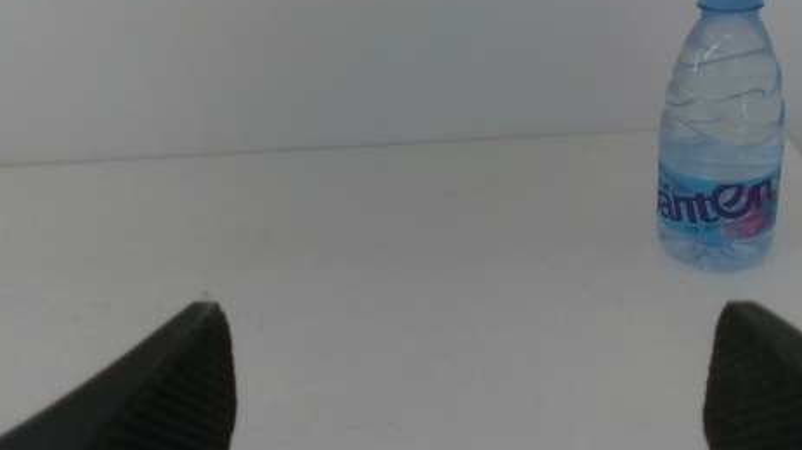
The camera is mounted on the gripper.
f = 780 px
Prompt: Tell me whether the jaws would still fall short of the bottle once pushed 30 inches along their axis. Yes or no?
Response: no

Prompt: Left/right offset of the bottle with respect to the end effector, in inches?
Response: 5.9 inches right

